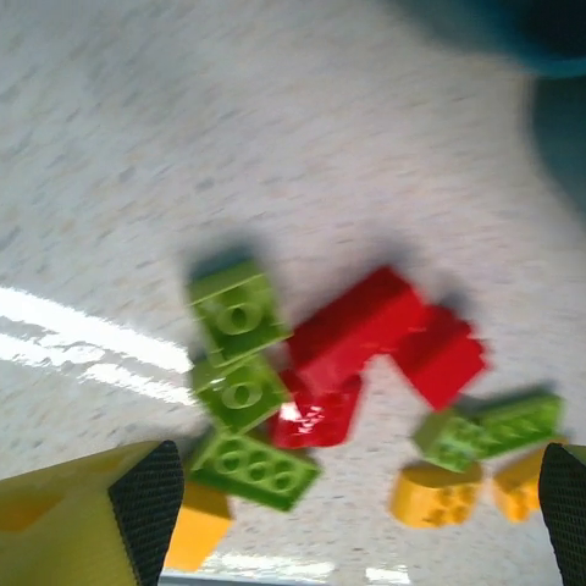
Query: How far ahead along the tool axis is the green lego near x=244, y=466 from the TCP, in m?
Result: Roughly 0.101 m ahead of the tips.
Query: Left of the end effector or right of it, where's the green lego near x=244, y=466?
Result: Left for the green lego near x=244, y=466.
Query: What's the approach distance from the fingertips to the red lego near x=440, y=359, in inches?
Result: Approx. 4.8 in.
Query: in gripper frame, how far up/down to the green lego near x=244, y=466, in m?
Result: Move the gripper 0.110 m down.
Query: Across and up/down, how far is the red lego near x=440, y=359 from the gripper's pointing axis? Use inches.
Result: The gripper should go 1.5 in right and 2.4 in down.
